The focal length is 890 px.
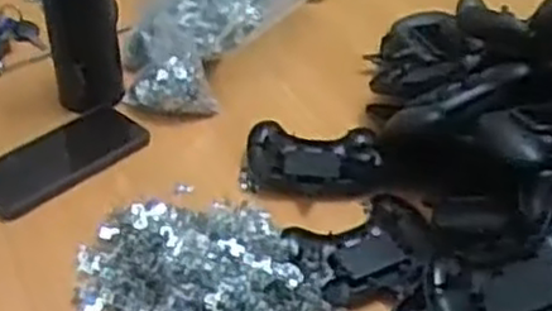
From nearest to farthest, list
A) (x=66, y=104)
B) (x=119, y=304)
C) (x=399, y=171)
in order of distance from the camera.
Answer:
1. (x=119, y=304)
2. (x=399, y=171)
3. (x=66, y=104)

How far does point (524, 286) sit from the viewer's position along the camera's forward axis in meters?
0.611

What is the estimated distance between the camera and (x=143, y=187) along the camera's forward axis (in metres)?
0.866

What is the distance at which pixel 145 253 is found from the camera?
731 mm

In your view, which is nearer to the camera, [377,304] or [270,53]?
[377,304]

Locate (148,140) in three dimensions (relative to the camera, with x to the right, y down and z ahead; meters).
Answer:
(-0.134, -0.015, 0.934)

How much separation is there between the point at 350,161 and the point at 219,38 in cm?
22.9

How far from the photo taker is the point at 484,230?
738 millimetres

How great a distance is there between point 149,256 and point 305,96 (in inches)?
11.52

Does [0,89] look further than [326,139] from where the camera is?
Yes

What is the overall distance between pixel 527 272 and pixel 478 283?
1.40 inches

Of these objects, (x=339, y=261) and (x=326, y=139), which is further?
(x=326, y=139)

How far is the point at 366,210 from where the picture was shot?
2.661 feet

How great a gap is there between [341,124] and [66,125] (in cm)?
30.4

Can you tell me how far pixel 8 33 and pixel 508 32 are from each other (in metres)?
0.638

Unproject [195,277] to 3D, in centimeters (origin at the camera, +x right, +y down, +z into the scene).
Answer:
(-6.3, 9.5, 69.5)

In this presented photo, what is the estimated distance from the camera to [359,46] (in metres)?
0.990

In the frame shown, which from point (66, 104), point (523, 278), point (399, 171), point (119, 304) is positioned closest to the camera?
point (523, 278)

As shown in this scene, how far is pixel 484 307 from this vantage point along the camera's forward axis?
0.615 m

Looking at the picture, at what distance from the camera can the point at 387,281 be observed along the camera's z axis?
0.735 meters

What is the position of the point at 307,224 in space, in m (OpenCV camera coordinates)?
(0.028, 0.062, 0.807)

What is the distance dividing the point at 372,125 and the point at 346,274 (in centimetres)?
20.4

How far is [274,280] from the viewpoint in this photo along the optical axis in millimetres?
711
